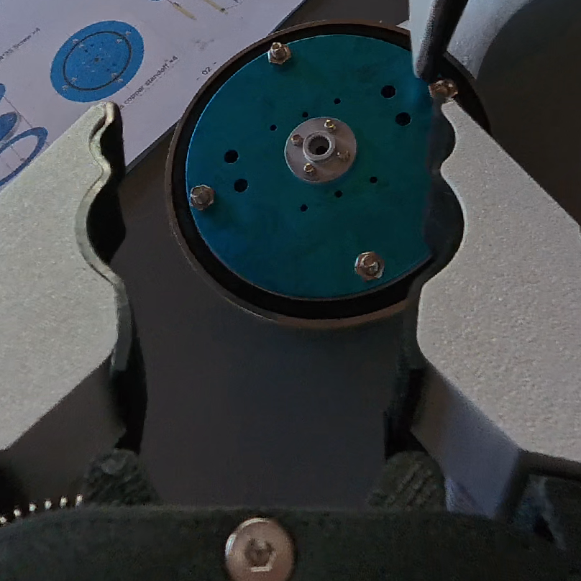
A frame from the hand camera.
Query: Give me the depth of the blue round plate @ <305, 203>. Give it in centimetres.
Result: 15.5 cm
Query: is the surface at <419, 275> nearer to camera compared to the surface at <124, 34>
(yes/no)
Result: Yes
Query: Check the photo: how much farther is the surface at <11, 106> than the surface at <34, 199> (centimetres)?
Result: 11.9 cm
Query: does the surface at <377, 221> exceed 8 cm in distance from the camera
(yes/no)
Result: Yes
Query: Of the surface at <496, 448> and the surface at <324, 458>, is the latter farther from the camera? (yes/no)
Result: Yes
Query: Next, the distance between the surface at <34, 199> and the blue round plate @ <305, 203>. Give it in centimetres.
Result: 7.6 cm
